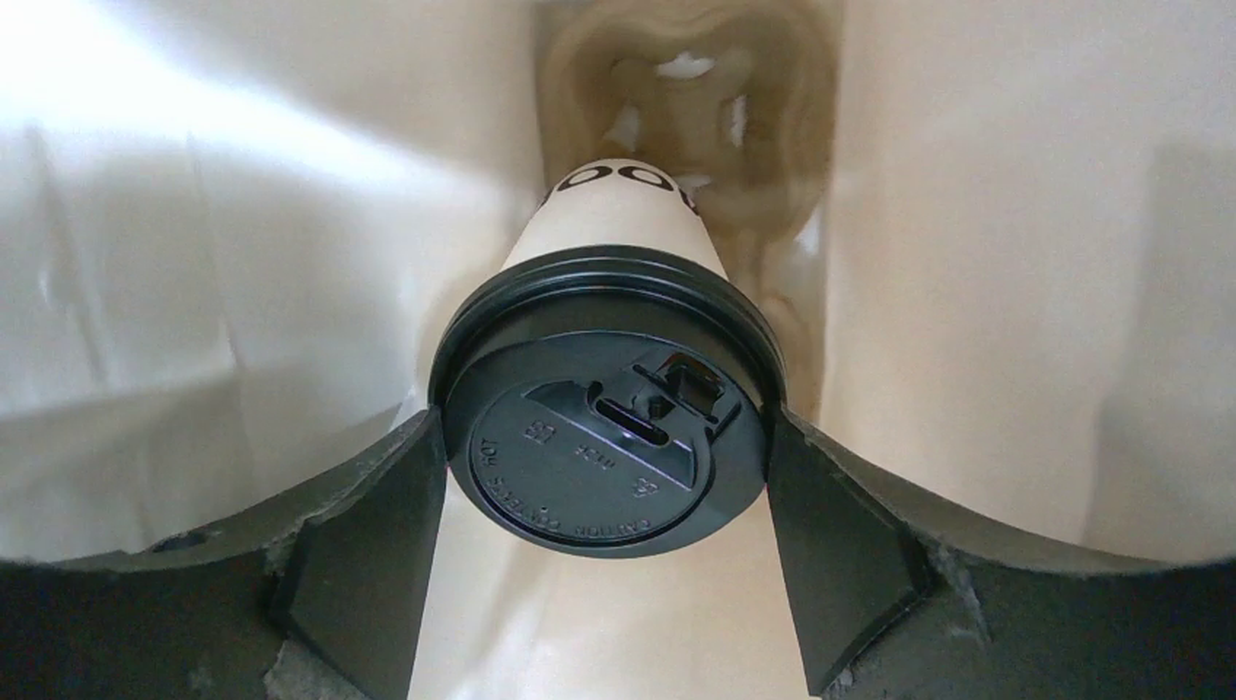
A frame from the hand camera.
Query: How far should the jaws open to grab the black lid at (607, 379)?
Result: 7.6 cm
Query: depth from camera for the black lid at (607, 379)
Result: 13.4 cm
